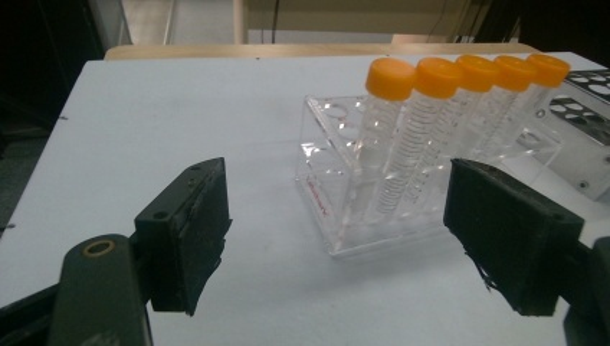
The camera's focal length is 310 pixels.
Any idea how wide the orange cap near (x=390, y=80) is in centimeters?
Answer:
2.0
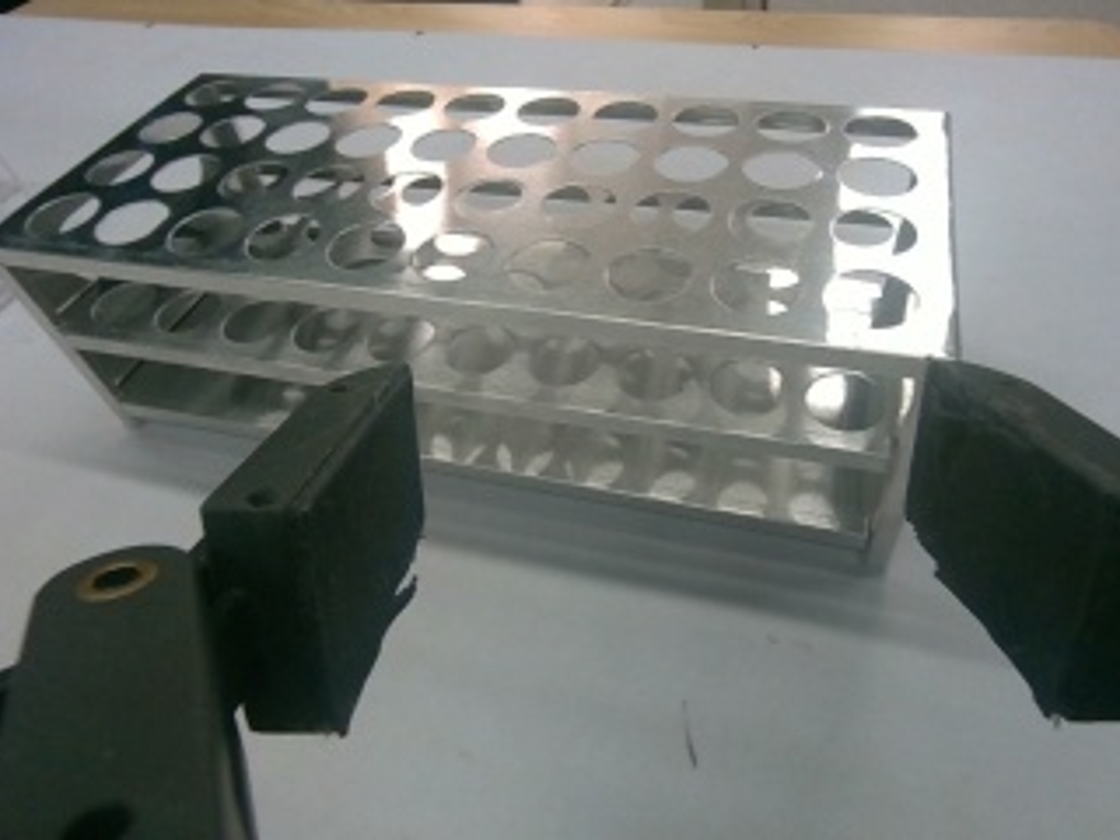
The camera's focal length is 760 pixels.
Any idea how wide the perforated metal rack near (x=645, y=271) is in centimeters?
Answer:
11.6
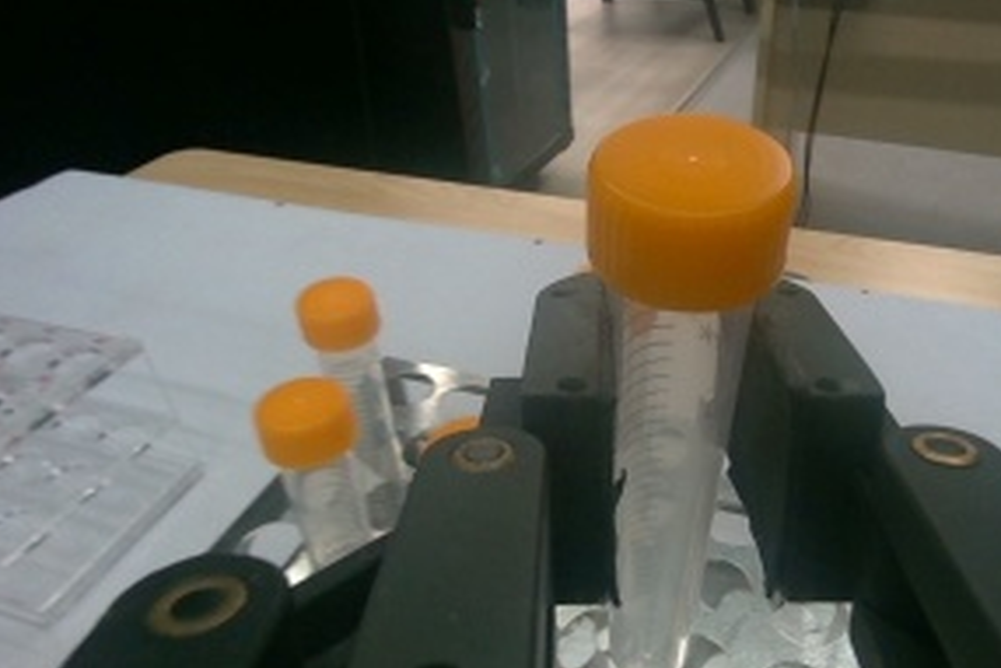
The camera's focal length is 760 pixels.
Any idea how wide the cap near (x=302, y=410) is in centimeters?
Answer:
2.0
